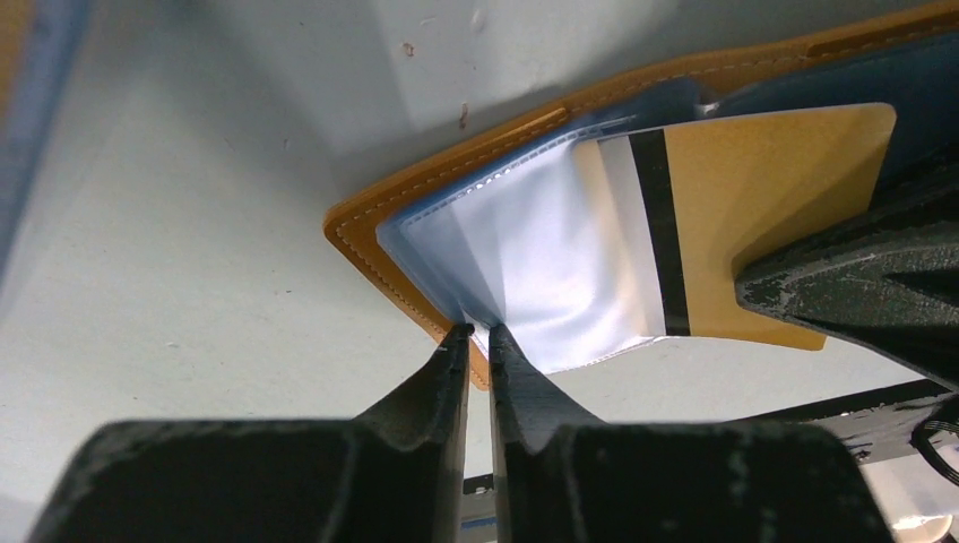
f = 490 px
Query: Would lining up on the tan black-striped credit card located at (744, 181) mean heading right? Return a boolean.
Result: True
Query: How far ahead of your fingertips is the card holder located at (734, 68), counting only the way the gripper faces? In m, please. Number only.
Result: 0.008
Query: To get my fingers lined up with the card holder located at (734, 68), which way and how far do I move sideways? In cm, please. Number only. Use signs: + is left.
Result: -5.0
